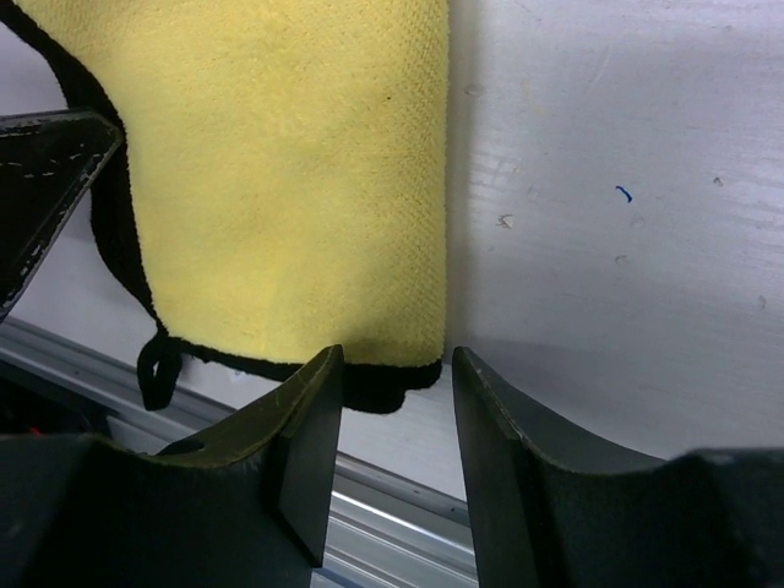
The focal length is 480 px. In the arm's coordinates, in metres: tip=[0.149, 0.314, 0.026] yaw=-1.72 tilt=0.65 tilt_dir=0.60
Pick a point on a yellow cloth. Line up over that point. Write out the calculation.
Yellow cloth: at (284, 121)
Where the gripper would land: (400, 356)
Gap right in the image ≈ -0.036 m
Gap up in the image ≈ 0.068 m
Image right, in the arm's axes = (cos(yaw), sin(yaw)) = (cos(-1.72), sin(-1.72)) = (-0.149, -0.989)
Image up, in the arm's axes = (-sin(yaw), cos(yaw)) = (0.989, -0.149)
Move = gap right × image right + gap up × image up = -0.036 × (-0.149, -0.989) + 0.068 × (0.989, -0.149) = (0.073, 0.025) m
Goal = tip + move = (0.149, 0.314) + (0.073, 0.025) = (0.222, 0.339) m
Length of the move = √(0.073² + 0.025²) = 0.077 m
Lined up to begin with (within 0.02 m)? 0.077 ≥ 0.02, so no
